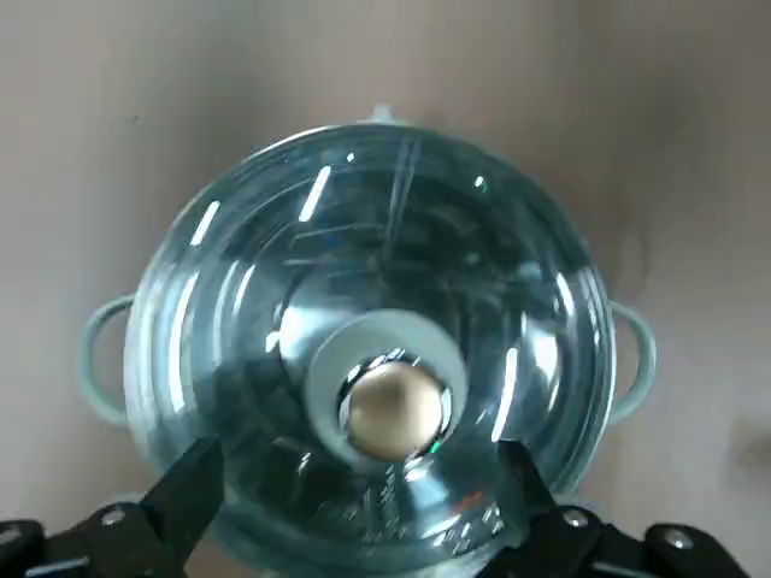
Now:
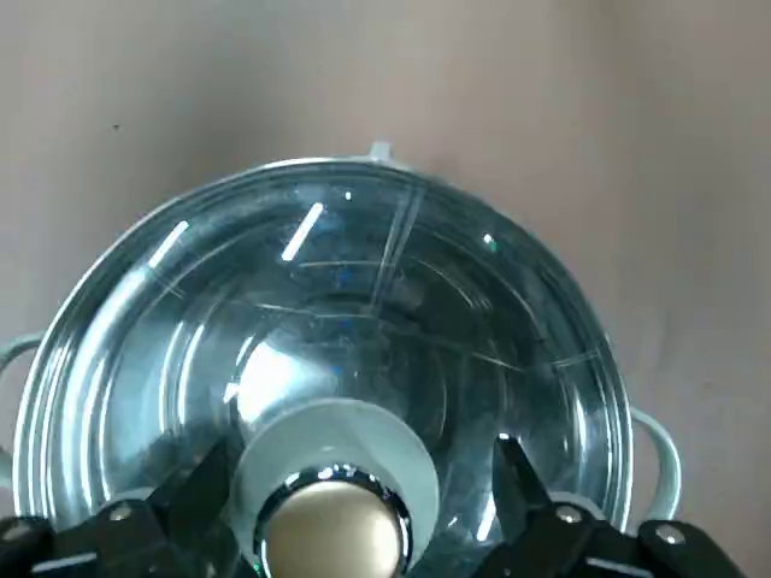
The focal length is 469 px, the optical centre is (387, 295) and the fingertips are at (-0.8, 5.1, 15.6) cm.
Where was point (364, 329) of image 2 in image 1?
[380, 271]
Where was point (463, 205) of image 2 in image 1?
[455, 151]
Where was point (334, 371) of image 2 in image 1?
[360, 308]
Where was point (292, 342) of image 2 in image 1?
[320, 290]
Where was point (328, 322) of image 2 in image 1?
[349, 268]
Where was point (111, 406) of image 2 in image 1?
[188, 348]
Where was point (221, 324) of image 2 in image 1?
[258, 281]
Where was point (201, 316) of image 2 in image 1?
[241, 276]
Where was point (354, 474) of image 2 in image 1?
[401, 355]
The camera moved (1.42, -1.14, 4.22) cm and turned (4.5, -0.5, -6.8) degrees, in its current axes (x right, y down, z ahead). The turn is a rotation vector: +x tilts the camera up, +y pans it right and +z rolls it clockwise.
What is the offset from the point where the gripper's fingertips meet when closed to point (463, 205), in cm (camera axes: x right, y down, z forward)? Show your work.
Match in image 1: (455, 151)
Lens distortion: small, but the point shifts too little to triangulate reliably
Depth by eye ≈ 18.8 cm
Right of the camera = (x − centre x) × depth ÷ focal length = (463 − 387) × 18.8 ÷ 469 = 3.0 cm
Down from the camera = (y − centre y) × depth ÷ focal length = (205 − 295) × 18.8 ÷ 469 = -3.6 cm
From the fingertips = (right, down, depth) − fingertips = (3.0, -3.6, 18.8) − (-0.8, 5.1, 15.6) = (3.8, -8.7, 3.2) cm
Between the fingers? no
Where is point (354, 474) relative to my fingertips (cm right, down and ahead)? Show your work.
Match in image 1: (401, 355)
Lens distortion: small
Without the rotation = (401, 355) rotated by (-4.5, 0.5, 6.8) degrees = (396, 394)
Shift in y = 394 − 474 = -80 px
Pixels from centre = 394 − 295 = 99 px
Depth = (focal length × move down − pixels from centre × move ahead) ÷ shift = (469 × (-1.14) − 99 × 4.22) ÷ (-80) = (-534.66 − 417.78) ÷ (-80) = -952.44 ÷ (-80) = 11.9 cm
Right of the camera = (x − centre x) × depth ÷ focal length = (354 − 387) × 11.9 ÷ 469 = -0.8 cm
Down from the camera = (y − centre y) × depth ÷ focal length = (474 − 295) × 11.9 ÷ 469 = 4.5 cm
From the fingertips = (right, down, depth) − fingertips = (-0.8, 4.5, 11.9) − (-0.8, 5.1, 15.6) = (0.0, -0.6, -3.7) cm
Between the fingers? maybe
